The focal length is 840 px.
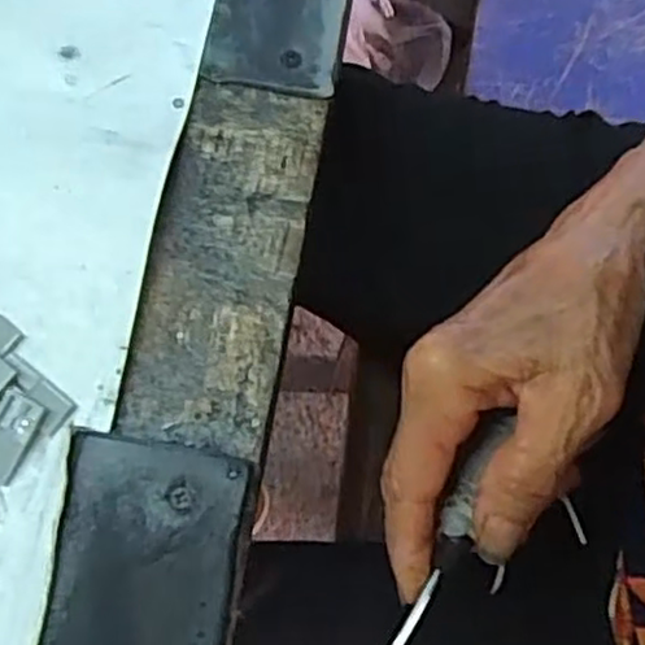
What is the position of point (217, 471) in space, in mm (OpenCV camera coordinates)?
(-33, 46, 264)

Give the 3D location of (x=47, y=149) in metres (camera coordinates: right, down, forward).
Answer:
(-0.102, -0.064, 0.302)

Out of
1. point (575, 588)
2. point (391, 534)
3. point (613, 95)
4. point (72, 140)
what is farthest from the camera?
point (613, 95)

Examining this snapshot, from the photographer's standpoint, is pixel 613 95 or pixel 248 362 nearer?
pixel 248 362

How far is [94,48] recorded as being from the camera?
32.2 cm

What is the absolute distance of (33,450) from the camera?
0.272m

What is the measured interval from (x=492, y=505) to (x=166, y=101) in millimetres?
185

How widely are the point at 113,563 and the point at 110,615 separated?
1.4 cm

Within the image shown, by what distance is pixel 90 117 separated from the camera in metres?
0.310

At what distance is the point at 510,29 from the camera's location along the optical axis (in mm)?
994

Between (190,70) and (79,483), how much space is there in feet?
0.528

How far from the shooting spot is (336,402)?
97.6 centimetres

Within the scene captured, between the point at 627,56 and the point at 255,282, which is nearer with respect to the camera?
the point at 255,282

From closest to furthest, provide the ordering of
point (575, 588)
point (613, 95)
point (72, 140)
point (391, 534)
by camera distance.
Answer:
point (391, 534)
point (72, 140)
point (575, 588)
point (613, 95)

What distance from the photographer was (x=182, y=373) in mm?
285

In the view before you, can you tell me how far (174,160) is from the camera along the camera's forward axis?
310mm

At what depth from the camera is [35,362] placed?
10.90 inches

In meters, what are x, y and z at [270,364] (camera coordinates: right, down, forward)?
(-0.018, 0.014, 0.287)

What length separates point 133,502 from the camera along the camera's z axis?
259mm

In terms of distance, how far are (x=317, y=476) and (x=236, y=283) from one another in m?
0.676

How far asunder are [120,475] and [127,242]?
80 mm

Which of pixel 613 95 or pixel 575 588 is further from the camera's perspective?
pixel 613 95

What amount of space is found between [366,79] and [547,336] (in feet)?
0.704
